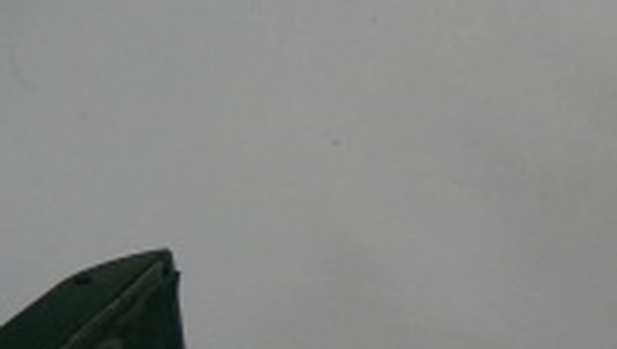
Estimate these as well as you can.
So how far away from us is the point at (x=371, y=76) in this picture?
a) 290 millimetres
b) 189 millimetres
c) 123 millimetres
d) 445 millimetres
b)
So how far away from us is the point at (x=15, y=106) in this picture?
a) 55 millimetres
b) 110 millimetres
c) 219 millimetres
c)
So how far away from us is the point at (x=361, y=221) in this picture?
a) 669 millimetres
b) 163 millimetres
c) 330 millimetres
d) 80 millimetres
b)
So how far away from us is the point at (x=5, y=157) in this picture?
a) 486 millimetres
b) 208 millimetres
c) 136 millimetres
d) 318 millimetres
b)
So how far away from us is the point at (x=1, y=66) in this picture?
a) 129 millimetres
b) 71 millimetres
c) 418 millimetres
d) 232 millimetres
d)
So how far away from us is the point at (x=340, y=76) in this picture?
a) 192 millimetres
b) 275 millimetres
a)
